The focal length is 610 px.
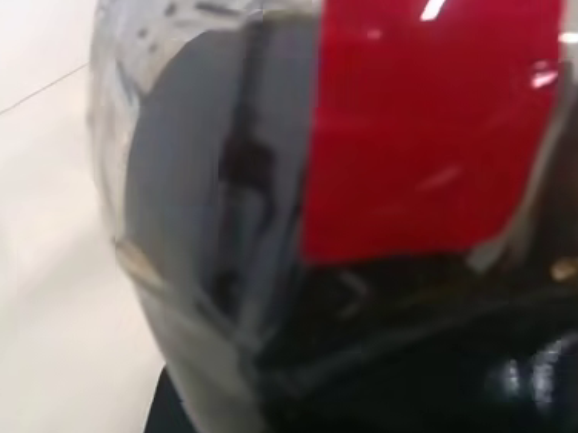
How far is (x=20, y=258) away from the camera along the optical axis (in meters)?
0.216

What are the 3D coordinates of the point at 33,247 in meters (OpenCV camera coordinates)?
(-0.092, 0.011, 0.221)

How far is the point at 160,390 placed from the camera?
0.234ft

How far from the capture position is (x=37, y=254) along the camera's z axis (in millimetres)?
218

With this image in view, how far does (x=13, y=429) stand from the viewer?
0.167m

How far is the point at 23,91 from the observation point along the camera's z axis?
30.8 centimetres

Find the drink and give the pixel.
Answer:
(466, 413)

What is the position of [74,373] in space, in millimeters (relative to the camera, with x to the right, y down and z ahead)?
(-62, 46, 180)

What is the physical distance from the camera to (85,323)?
0.637 ft

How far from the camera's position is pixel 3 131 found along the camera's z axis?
0.280m

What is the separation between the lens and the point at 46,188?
24.9 cm
